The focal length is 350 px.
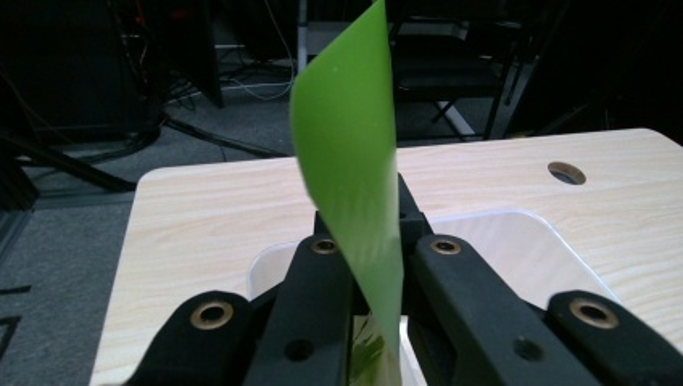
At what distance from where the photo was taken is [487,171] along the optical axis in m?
0.468

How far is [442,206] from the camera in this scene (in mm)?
412

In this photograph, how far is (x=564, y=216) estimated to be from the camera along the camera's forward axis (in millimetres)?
416

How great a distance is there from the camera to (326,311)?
61mm

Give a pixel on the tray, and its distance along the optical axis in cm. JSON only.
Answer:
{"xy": [522, 248], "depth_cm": 29.2}

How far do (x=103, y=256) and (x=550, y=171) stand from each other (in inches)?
45.45

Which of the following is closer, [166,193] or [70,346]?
[166,193]

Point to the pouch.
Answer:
(355, 185)

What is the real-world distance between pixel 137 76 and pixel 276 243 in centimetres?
127.3

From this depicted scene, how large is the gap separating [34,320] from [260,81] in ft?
4.555

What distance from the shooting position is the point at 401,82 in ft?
3.610

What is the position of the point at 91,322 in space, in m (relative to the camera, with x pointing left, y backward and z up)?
(0.638, -0.887, -0.335)

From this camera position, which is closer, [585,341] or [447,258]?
[585,341]

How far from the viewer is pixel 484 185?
44.5 centimetres

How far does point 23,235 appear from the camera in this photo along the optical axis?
3.468 feet

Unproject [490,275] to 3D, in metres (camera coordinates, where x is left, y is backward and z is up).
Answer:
(-0.029, -0.067, -0.016)

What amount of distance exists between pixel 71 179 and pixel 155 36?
75.4 centimetres

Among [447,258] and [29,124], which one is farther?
[29,124]

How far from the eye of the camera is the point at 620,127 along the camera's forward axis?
1.261 metres
